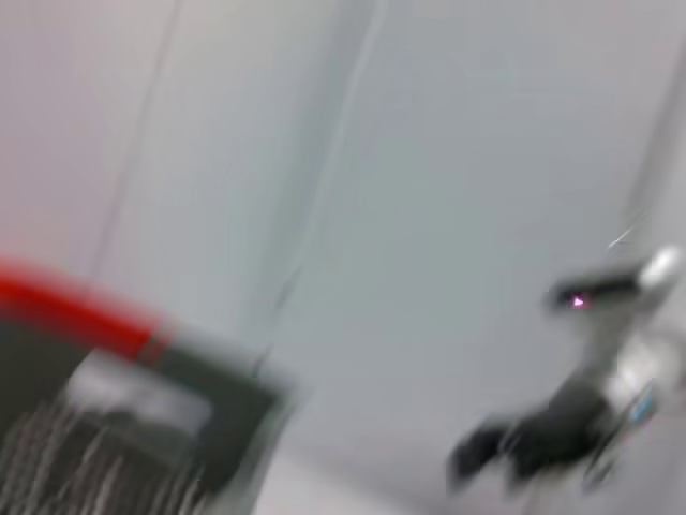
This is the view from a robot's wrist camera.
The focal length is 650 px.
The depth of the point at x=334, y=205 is 90cm.
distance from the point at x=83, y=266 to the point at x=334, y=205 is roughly 42cm
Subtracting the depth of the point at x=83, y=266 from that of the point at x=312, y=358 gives 35cm.
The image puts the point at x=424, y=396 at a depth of 85cm.
